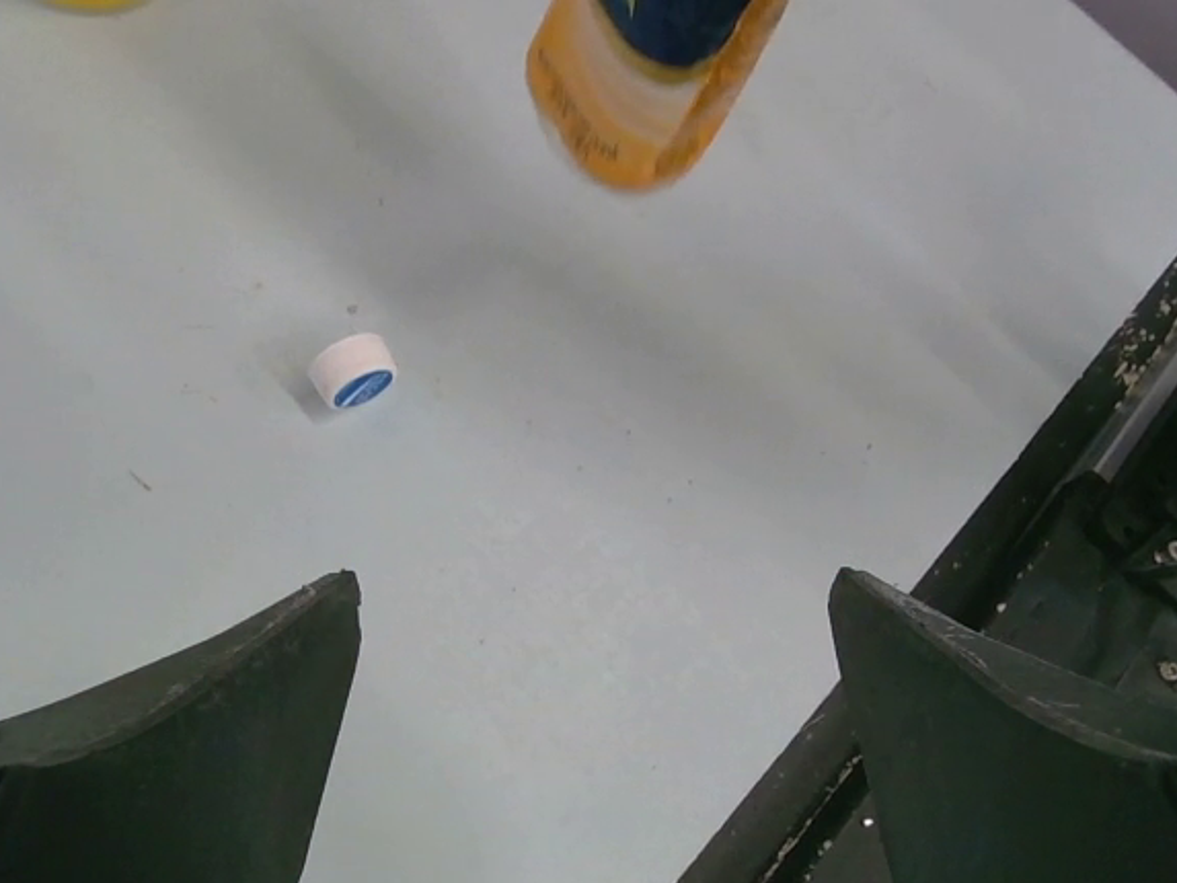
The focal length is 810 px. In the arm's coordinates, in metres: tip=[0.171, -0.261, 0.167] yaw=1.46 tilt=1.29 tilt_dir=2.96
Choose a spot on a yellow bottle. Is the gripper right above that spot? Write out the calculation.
Yellow bottle: pixel (635, 81)
Going straight down, the gripper lands at: (499, 713)
Error right in the picture: about 0.015 m
Error up in the picture: about 0.156 m
Picture right, in the arm's axes = (cos(yaw), sin(yaw)) = (cos(1.46), sin(1.46)) = (0.111, 0.994)
Picture up, in the arm's axes = (-sin(yaw), cos(yaw)) = (-0.994, 0.111)
Move = error right * picture right + error up * picture up = 0.015 * (0.111, 0.994) + 0.156 * (-0.994, 0.111) = (-0.153, 0.032) m
Target = tip + move = (0.171, -0.261) + (-0.153, 0.032) = (0.018, -0.229) m
Length of the move = sqrt((-0.153)^2 + 0.032^2) = 0.156 m
Lined up (within 0.02 m)? 0.156 >= 0.02, so no
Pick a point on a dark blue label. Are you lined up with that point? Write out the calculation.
Dark blue label: pixel (672, 31)
Going straight down, the gripper lands at: (499, 713)
Error right in the picture: about 0.020 m
Error up in the picture: about 0.154 m
Picture right, in the arm's axes = (cos(yaw), sin(yaw)) = (cos(1.46), sin(1.46)) = (0.111, 0.994)
Picture up, in the arm's axes = (-sin(yaw), cos(yaw)) = (-0.994, 0.111)
Move = error right * picture right + error up * picture up = 0.020 * (0.111, 0.994) + 0.154 * (-0.994, 0.111) = (-0.151, 0.037) m
Target = tip + move = (0.171, -0.261) + (-0.151, 0.037) = (0.020, -0.224) m
Length of the move = sqrt((-0.151)^2 + 0.037^2) = 0.155 m
Lined up (within 0.02 m)? 0.155 >= 0.02, so no
